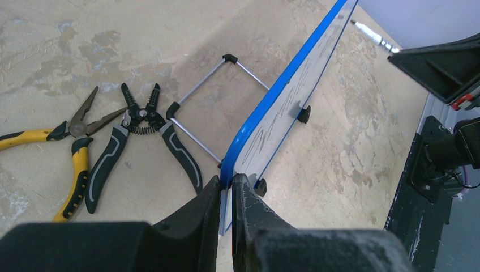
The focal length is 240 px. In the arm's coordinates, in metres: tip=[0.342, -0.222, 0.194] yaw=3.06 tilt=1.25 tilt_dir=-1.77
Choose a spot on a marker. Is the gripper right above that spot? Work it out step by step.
Marker: at (377, 39)
Where the gripper would land: (230, 178)
Error right in the picture ~ 0.186 m
Error up in the picture ~ 0.189 m
Picture right, in the arm's axes = (cos(yaw), sin(yaw)) = (cos(3.06), sin(3.06)) = (-0.997, 0.082)
Picture up, in the arm's axes = (-sin(yaw), cos(yaw)) = (-0.082, -0.997)
Move = error right * picture right + error up * picture up = 0.186 * (-0.997, 0.082) + 0.189 * (-0.082, -0.997) = (-0.201, -0.173) m
New position = tip + move = (0.342, -0.222) + (-0.201, -0.173) = (0.141, -0.395) m
Length of the move = sqrt((-0.201)**2 + (-0.173)**2) = 0.265 m
Lined up (within 0.02 m)? 0.265 >= 0.02, so no
